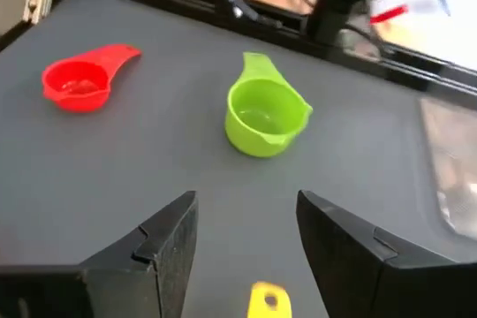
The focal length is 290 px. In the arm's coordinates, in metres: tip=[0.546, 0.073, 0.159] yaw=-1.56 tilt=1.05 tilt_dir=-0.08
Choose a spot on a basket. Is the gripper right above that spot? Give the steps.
Basket: at (467, 168)
Spot straight below the gripper: (208, 302)
Error right in the picture ≈ 0.307 m
Error up in the picture ≈ 0.157 m
Picture right, in the arm's axes = (cos(yaw), sin(yaw)) = (cos(-1.56), sin(-1.56)) = (0.011, -1.000)
Picture up, in the arm's axes = (-sin(yaw), cos(yaw)) = (1.000, 0.011)
Move = error right × picture right + error up × picture up = 0.307 × (0.011, -1.000) + 0.157 × (1.000, 0.011) = (0.160, -0.305) m
Goal = tip + move = (0.546, 0.073) + (0.160, -0.305) = (0.706, -0.232) m
Length of the move = √(0.160² + (-0.305)²) = 0.344 m
Lined up (within 0.02 m)? 0.344 ≥ 0.02, so no
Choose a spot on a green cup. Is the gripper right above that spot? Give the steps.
Green cup: at (266, 114)
Spot straight below the gripper: (208, 302)
Error right in the picture ≈ 0.055 m
Error up in the picture ≈ 0.195 m
Picture right, in the arm's axes = (cos(yaw), sin(yaw)) = (cos(-1.56), sin(-1.56)) = (0.011, -1.000)
Picture up, in the arm's axes = (-sin(yaw), cos(yaw)) = (1.000, 0.011)
Move = error right × picture right + error up × picture up = 0.055 × (0.011, -1.000) + 0.195 × (1.000, 0.011) = (0.196, -0.053) m
Goal = tip + move = (0.546, 0.073) + (0.196, -0.053) = (0.742, 0.020) m
Length of the move = √(0.196² + (-0.053)²) = 0.203 m
Lined up (within 0.02 m)? 0.203 ≥ 0.02, so no
